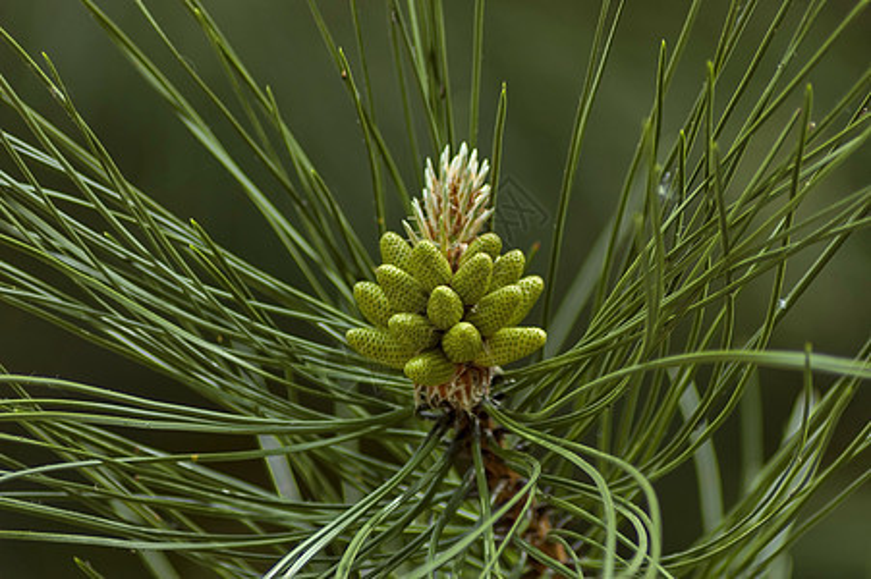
Prompt: What does the cluster of pollen cones measure lengthwise? Answer in a sentence.
Response: I'd guess 2.1 in.

Prompt: Jaw opening for the green pollen cone located at x=510, y=346? Answer in a sentence.
Response: It measures about 0.3 in.

Prompt: would the cluster of pollen cones be more than 0.65 in across
Write 1 for yes and 0 for no.
Response: 1

